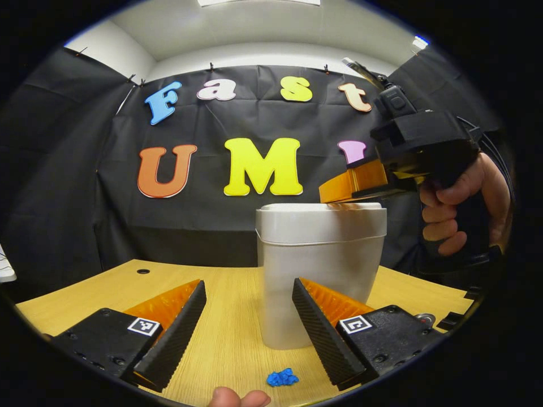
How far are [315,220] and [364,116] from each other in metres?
0.889

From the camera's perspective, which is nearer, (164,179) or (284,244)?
(284,244)

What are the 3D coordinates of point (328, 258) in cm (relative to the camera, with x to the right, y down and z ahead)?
(6.7, 7.1, 19.5)

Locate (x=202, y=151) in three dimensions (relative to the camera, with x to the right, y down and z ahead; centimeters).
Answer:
(-28.2, -24.9, 69.0)

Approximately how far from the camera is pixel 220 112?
0.714m

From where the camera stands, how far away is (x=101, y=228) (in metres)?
0.534

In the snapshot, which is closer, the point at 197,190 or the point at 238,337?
the point at 238,337

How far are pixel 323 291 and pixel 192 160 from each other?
726mm

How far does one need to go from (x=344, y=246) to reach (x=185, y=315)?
0.598ft

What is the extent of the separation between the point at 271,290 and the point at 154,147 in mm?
816

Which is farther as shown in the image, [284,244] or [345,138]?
[345,138]

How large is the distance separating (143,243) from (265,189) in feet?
1.924

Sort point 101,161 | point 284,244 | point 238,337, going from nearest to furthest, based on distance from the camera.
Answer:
point 284,244
point 238,337
point 101,161

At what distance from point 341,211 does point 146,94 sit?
113.4 centimetres

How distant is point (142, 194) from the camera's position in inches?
24.49

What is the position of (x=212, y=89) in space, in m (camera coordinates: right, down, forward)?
(-0.277, -0.669, 0.717)

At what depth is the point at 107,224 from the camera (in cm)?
56.3

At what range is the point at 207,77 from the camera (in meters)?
0.714

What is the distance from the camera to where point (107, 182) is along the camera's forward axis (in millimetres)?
559

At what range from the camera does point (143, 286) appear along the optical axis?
36.9cm

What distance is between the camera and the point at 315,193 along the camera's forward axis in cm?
74.3

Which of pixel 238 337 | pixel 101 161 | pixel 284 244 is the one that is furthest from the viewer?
pixel 101 161

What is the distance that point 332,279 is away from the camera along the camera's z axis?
0.198m
